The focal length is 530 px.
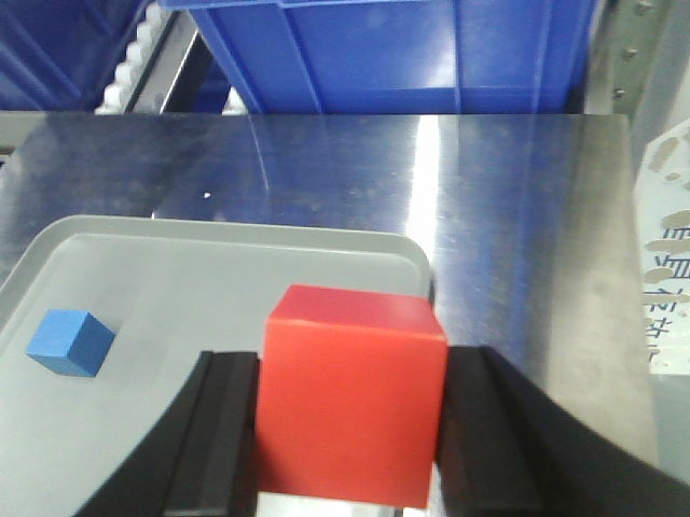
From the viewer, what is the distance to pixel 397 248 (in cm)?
38.5

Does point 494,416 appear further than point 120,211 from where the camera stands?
No

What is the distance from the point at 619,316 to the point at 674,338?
0.82 meters

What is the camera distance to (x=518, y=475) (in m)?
0.08

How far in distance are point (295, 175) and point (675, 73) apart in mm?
509

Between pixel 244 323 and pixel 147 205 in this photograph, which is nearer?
pixel 244 323

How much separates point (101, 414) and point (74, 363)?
0.04 meters

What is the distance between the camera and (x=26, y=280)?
45.2 centimetres

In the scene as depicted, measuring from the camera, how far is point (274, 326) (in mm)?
96

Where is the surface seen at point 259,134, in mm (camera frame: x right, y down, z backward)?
(-83, -104, -523)

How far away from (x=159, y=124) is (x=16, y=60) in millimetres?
162

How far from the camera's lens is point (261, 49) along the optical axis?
47.8 cm

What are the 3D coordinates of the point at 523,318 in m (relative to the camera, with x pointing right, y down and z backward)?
(0.116, 0.050, -0.347)

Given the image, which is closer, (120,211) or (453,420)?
(453,420)

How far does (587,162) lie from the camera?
16.19 inches

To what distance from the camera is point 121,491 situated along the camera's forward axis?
0.244 ft

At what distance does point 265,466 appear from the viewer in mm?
99

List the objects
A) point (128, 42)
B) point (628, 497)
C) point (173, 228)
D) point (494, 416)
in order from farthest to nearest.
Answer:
1. point (128, 42)
2. point (173, 228)
3. point (494, 416)
4. point (628, 497)

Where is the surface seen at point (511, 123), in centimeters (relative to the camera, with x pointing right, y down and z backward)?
(14.1, -9.9, -45.4)

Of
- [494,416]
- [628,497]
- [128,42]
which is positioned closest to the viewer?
[628,497]

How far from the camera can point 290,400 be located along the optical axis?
0.10 meters

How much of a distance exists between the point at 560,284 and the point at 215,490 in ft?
1.05

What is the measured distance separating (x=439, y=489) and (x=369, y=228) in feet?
0.63
